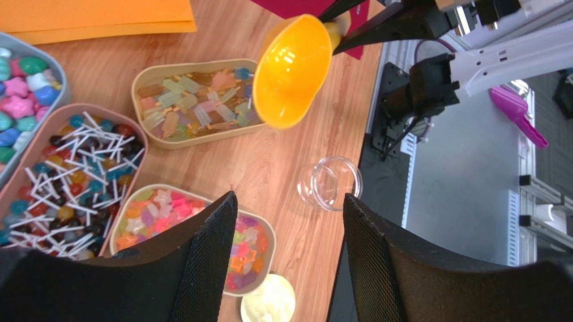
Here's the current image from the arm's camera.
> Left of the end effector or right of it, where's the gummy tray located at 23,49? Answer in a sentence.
Relative to the end effector, the gummy tray located at 23,49 falls on the left.
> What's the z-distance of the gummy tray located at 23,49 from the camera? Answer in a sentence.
Looking through the camera, the gummy tray located at 23,49 is about 31.0 cm away.
